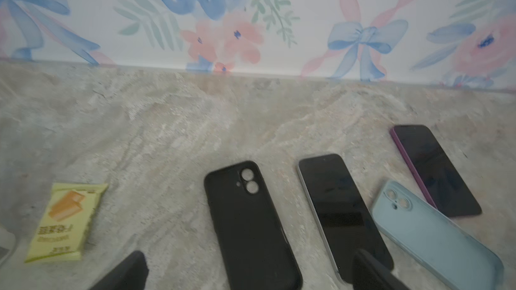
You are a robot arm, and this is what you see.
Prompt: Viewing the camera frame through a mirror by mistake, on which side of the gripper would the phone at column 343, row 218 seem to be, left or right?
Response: Left

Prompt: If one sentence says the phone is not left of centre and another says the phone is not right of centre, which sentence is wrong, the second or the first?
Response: The second

